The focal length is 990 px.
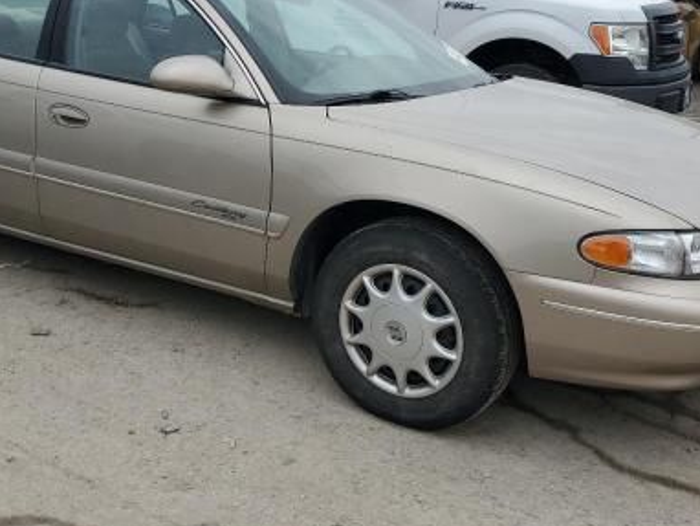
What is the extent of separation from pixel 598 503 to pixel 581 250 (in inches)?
29.8

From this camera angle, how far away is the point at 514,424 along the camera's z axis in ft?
11.5

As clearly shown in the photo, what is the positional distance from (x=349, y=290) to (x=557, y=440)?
0.86 m

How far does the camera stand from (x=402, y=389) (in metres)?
3.35

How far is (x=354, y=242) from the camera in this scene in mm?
3344

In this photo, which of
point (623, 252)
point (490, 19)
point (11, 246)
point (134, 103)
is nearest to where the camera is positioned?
point (623, 252)

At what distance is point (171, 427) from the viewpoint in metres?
3.32

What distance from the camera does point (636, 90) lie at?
665 centimetres

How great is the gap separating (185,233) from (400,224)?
89cm

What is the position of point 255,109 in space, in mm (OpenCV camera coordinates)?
(-336, -548, 3500)

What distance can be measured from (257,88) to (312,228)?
55 centimetres

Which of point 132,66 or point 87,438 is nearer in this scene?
point 87,438

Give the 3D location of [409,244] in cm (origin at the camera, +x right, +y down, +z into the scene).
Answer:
(19, -6, 321)

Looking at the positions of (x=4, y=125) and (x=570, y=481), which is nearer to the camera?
(x=570, y=481)

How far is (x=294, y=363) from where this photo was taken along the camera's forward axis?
3.84 meters

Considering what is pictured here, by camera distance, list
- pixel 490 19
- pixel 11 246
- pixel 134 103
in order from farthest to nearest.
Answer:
pixel 490 19
pixel 11 246
pixel 134 103

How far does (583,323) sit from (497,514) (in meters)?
0.61

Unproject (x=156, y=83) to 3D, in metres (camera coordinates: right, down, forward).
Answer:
(-0.69, -0.64, 3.47)

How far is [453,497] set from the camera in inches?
119

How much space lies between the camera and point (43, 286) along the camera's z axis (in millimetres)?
4440

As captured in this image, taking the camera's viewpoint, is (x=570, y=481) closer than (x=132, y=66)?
Yes

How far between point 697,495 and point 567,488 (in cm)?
39

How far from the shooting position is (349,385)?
3464 mm
